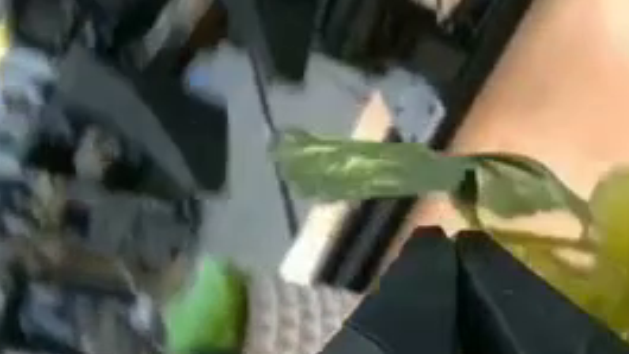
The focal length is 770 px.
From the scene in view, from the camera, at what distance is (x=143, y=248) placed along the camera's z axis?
5.11 metres

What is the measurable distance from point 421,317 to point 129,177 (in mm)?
262

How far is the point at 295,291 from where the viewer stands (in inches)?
23.43

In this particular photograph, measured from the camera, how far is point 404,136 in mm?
650

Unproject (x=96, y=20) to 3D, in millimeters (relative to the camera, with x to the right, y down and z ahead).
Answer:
(-79, -58, 287)

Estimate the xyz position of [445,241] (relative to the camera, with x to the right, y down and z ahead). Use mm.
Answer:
(17, 8, 101)

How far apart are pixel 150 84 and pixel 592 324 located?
0.22 m

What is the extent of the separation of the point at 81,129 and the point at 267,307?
30.0 centimetres

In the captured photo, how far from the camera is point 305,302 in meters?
0.59

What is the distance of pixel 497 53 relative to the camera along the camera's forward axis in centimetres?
58.4

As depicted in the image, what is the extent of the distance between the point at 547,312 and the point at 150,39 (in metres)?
0.24

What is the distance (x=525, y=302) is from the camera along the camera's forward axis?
0.08 meters

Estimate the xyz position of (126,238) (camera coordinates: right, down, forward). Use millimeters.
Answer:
(-1187, 390, 5078)

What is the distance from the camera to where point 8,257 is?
4867 mm

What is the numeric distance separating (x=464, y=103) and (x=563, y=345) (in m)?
0.55

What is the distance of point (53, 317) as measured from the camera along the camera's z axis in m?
4.89

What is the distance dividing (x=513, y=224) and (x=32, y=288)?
5104mm

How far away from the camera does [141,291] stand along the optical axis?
5.04 m
